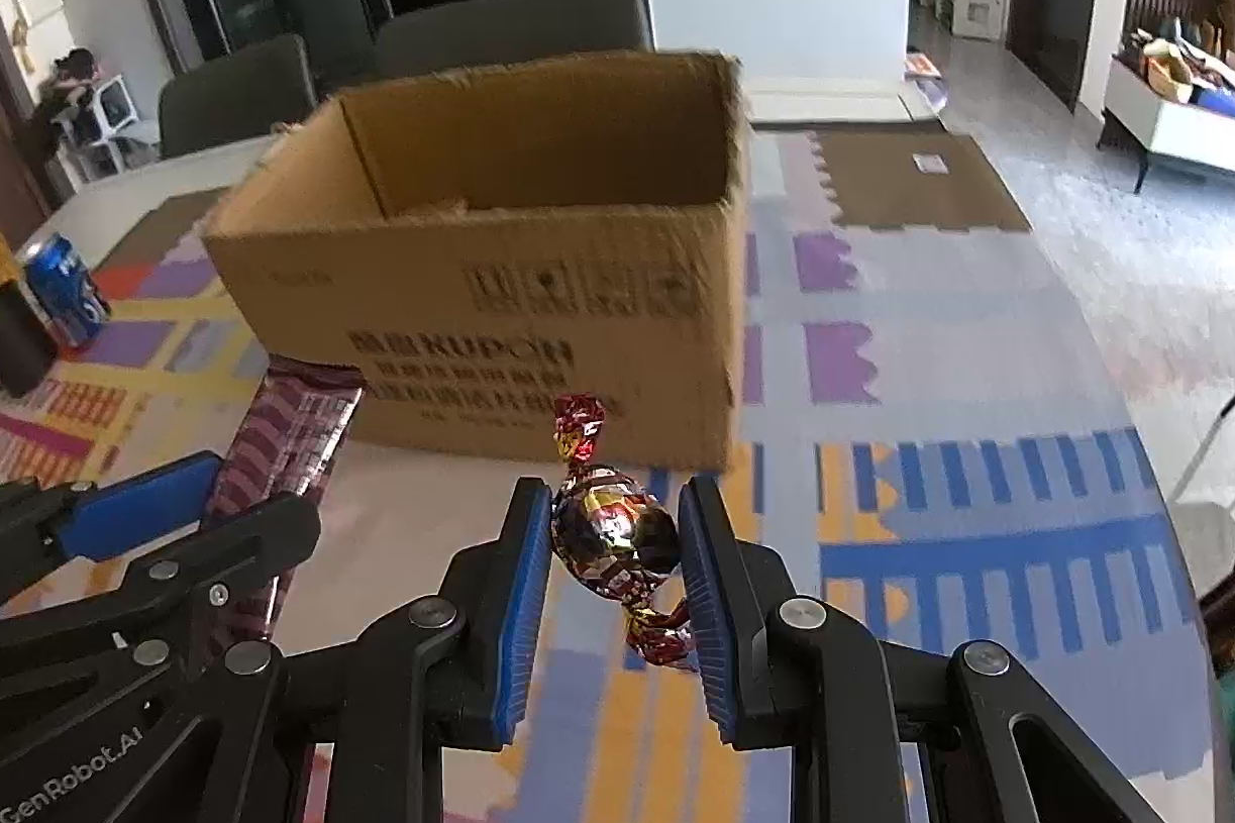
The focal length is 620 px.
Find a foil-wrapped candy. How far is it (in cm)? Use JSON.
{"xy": [614, 537], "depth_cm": 11.0}
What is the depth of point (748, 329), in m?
0.354
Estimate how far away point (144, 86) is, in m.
1.583
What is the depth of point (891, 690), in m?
0.063
